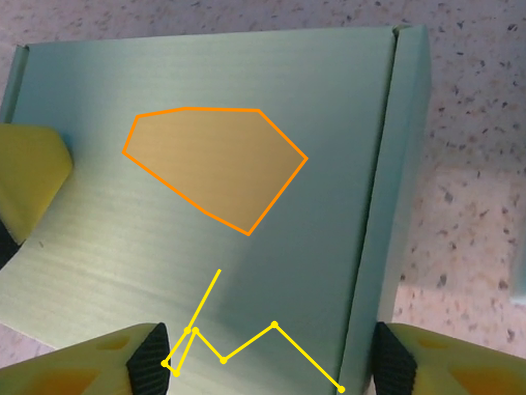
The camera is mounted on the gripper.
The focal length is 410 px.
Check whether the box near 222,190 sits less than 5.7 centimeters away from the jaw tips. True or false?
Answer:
true
